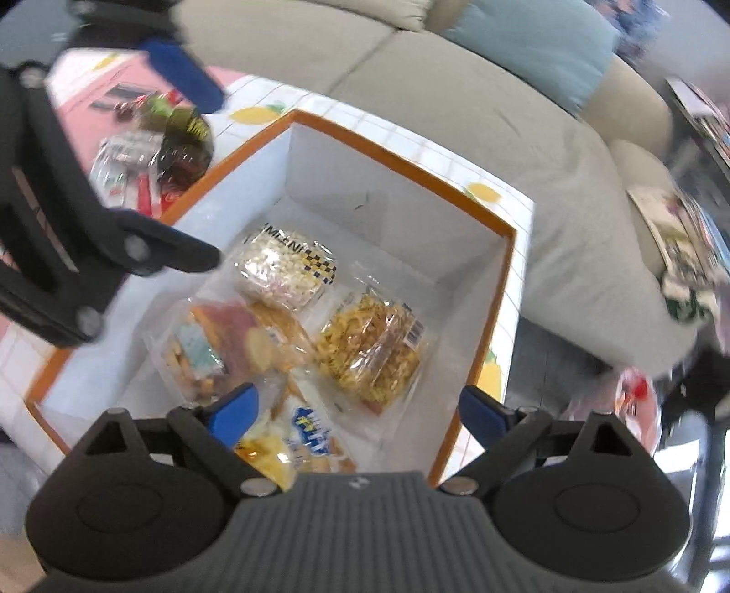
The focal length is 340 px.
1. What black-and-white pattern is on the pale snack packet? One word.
Checkered
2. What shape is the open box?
The open box is rectangular.
3. Estimate depth: point <372, 270>. Use centimeters. Use a full sentence.
From the lens, point <372, 270> is about 33.3 centimeters away.
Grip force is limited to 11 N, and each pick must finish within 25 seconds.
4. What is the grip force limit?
The grip force limit is 11 N.
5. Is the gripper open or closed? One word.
Open
6. How much distance separates the camera from the white-and-blue bag located at <305, 440>? Use centimeters. Use a full sentence.
The white-and-blue bag located at <305, 440> is at a depth of 20.2 centimeters.
